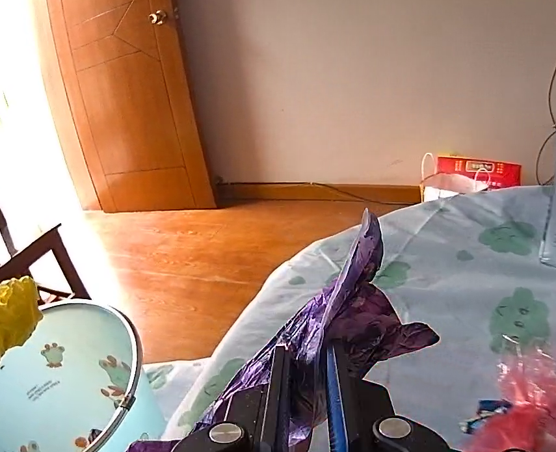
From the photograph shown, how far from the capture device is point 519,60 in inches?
50.07

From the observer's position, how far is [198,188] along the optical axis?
197.7 centimetres

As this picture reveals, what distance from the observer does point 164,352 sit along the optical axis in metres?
1.17

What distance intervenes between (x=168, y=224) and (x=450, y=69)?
1.48 metres

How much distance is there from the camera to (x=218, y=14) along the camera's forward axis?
162.6cm

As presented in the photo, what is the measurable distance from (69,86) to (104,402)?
79.39 inches

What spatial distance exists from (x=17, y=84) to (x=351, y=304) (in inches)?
140.81

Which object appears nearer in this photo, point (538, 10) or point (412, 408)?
point (412, 408)

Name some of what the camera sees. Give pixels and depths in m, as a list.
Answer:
- red wrapper [534, 407]: 0.142 m
- round table [534, 296]: 0.259 m
- purple wrapper [345, 309]: 0.121 m

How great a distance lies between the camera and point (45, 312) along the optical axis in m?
0.37

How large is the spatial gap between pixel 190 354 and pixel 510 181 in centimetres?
125.3

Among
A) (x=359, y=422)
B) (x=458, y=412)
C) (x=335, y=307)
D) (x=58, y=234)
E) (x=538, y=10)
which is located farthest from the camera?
(x=538, y=10)

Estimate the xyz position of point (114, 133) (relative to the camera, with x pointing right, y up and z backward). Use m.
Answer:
(-0.865, 0.497, -1.971)

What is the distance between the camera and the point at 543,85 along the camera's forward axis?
1.27m

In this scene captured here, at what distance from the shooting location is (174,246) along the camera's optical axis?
1742 millimetres

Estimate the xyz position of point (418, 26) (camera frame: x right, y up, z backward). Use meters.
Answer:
(0.537, 0.797, -1.375)

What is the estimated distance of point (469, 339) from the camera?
241 mm

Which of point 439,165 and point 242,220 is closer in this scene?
point 439,165
